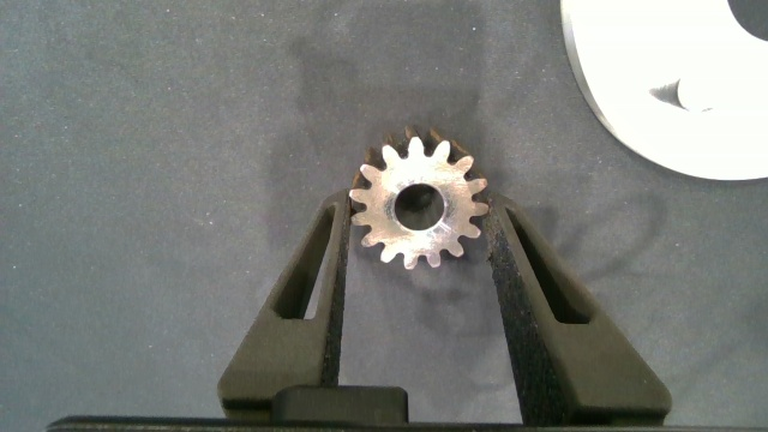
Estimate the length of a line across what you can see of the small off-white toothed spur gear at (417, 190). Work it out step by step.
Actual span ≈ 3.9 cm
Edge pixels: (413, 138), (424, 254)
Apparent span = √((424 − 413)² + (254 − 138)²) = 117 px
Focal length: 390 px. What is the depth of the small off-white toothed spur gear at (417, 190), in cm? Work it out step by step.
Distance from the camera = focal length × actual span ÷ apparent span = 390 × 3.9 ÷ 117 = 13.0 cm
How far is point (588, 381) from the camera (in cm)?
6.6
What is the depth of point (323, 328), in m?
0.07
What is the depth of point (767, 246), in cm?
15.6
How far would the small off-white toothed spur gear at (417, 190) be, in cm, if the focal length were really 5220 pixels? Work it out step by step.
Distance from the camera = focal length × actual span ÷ apparent span = 5220 × 3.9 ÷ 117 = 174.0 cm
